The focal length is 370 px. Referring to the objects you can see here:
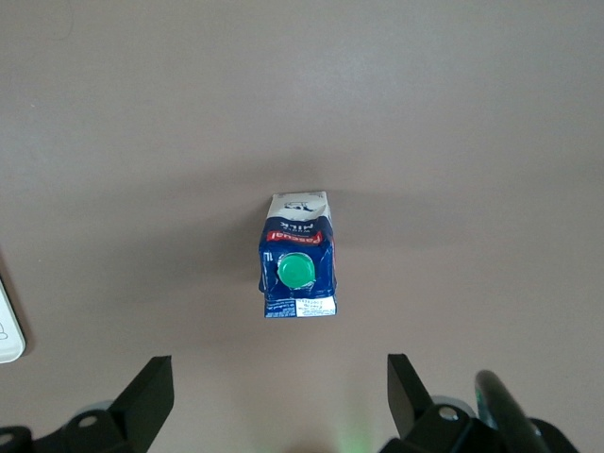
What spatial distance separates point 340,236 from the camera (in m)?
0.534

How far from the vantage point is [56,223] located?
1.731 ft

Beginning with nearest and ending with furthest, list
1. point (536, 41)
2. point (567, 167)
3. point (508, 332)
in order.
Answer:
1. point (536, 41)
2. point (567, 167)
3. point (508, 332)

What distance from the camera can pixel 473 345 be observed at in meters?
0.589

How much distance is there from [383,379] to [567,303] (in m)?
0.315

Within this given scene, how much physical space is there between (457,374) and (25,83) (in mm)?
768

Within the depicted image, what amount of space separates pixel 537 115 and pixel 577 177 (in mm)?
111

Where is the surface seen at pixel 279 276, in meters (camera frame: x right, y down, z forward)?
(-0.022, 0.044, 0.333)

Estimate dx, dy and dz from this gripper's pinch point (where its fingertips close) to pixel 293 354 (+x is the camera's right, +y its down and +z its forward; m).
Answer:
(-0.007, 0.146, 0.429)

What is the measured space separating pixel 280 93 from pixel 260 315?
12.96 inches

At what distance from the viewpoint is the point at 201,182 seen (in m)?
0.511

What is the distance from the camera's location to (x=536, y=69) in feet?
1.541

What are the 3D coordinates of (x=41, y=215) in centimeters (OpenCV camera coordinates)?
(-38.0, -1.8, 52.4)

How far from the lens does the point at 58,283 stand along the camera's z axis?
556 mm

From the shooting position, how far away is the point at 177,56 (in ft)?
1.522

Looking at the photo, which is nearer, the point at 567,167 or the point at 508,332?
the point at 567,167

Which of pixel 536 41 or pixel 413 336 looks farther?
pixel 413 336

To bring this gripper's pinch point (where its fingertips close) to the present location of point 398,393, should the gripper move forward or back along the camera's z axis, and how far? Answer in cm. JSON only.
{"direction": "back", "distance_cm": 3.1}

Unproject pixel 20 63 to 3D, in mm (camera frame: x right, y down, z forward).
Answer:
(-365, -211, 466)

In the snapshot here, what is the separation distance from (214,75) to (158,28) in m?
0.087

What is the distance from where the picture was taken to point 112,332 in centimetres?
58.1

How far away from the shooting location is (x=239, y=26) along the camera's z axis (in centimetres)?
45.5

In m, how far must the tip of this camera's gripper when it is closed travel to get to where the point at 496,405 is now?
0.101

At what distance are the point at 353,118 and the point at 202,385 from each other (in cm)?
49.0

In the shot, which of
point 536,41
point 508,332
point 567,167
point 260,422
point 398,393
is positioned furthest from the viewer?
point 260,422

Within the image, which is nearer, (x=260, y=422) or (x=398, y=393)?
(x=398, y=393)

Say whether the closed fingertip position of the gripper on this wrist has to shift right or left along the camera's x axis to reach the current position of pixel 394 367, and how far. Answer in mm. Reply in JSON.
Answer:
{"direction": "right", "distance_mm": 46}
